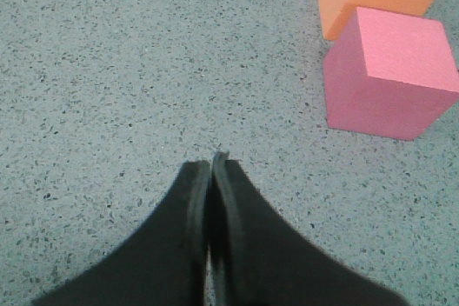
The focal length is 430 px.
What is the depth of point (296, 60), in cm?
31.8
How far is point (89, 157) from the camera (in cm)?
24.7
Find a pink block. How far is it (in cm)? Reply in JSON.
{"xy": [393, 79], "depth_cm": 24.4}
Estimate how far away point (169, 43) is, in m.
0.308
